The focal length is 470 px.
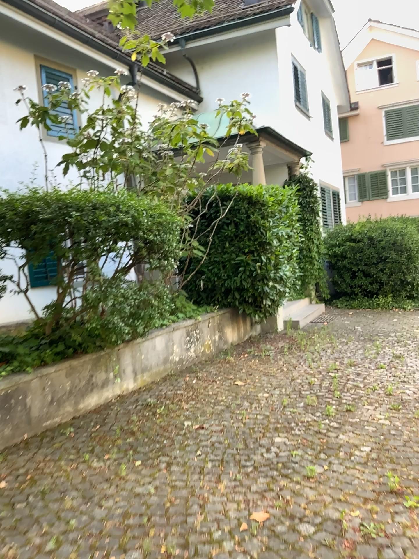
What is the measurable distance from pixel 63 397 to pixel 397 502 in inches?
108

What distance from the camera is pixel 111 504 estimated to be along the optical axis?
2.56 meters

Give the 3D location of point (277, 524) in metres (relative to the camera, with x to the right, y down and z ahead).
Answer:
(0.34, 1.25, 2.33)

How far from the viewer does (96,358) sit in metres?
4.43

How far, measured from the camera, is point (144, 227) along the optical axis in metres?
4.15

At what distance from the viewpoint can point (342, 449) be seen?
126 inches

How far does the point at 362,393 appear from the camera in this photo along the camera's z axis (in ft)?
14.5

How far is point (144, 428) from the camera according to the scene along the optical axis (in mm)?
3719

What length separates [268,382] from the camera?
489cm

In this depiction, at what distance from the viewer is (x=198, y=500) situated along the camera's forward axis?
8.44 feet

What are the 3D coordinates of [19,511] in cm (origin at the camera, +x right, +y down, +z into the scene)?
(-101, 127, 250)

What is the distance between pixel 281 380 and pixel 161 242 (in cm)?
194

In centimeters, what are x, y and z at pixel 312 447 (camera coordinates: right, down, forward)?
(72, 121, 325)

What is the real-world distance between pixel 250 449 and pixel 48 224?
2297mm

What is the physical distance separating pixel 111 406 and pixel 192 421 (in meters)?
0.90

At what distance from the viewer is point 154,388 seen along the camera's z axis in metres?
4.78

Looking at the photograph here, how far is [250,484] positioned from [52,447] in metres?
1.51
